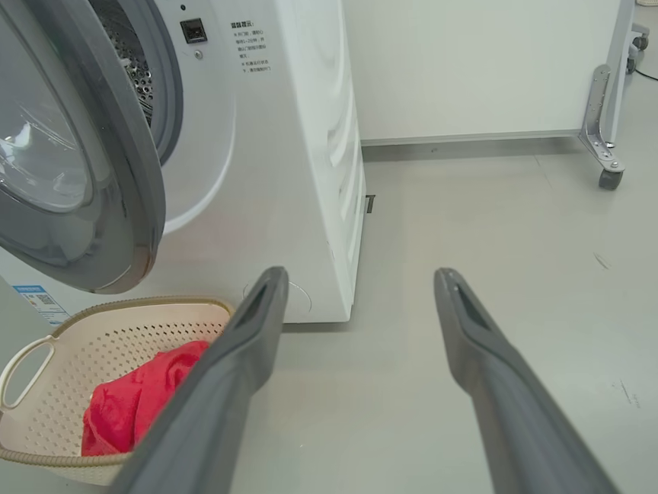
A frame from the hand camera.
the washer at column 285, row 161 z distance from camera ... 41 centimeters
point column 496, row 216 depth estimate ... 78 centimeters
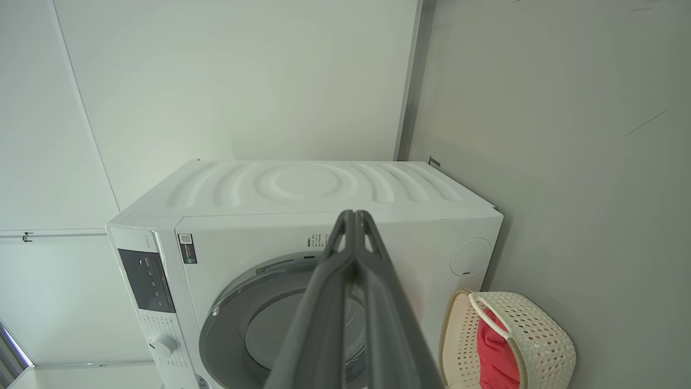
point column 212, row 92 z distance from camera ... 62 centimeters
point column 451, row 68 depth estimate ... 59 centimeters
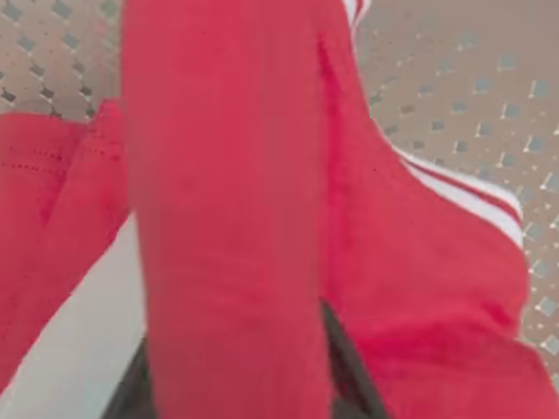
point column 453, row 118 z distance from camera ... 18 centimeters
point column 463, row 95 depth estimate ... 17 centimeters
